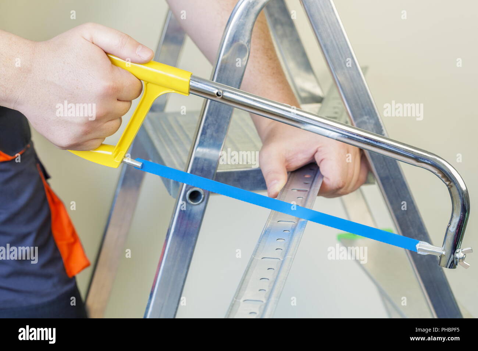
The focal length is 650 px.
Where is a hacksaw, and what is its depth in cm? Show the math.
Position in the image: (302, 120)
Endpoints: (110, 57), (468, 214)
Apparent size = √((468 − 110)² + (214 − 57)²) = 391 px
Physical size ≈ 36.9 cm
Depth = focal length × physical size ÷ apparent size = 650 × 36.9 ÷ 391 = 61.3 cm
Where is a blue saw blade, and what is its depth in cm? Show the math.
Position in the image: (280, 206)
Endpoints: (136, 160), (416, 246)
Apparent size = √((416 − 136)² + (246 − 160)²) = 293 px
Physical size ≈ 29.9 cm
Depth = focal length × physical size ÷ apparent size = 650 × 29.9 ÷ 293 = 66.3 cm
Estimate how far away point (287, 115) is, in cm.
58.1
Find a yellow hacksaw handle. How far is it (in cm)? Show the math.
Position in the image: (151, 91)
Endpoints: (99, 163), (167, 65)
Apparent size = √((167 − 99)² + (163 − 65)²) = 119 px
Physical size ≈ 11.2 cm
Depth = focal length × physical size ÷ apparent size = 650 × 11.2 ÷ 119 = 61.2 cm
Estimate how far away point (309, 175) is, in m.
0.708
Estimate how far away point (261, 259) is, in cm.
59.3
